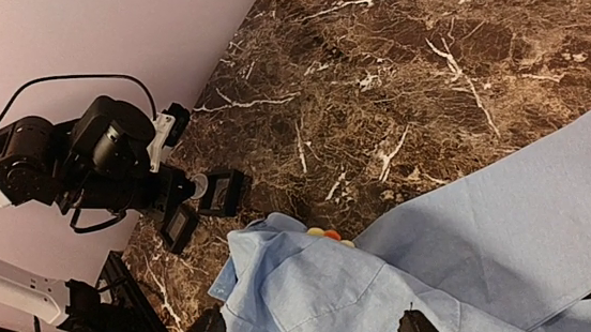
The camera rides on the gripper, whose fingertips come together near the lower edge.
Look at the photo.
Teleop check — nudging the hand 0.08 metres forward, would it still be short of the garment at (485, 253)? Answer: Yes.
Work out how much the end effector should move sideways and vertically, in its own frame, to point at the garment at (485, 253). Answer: Right 0.154 metres and down 0.130 metres.
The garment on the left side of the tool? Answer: No.
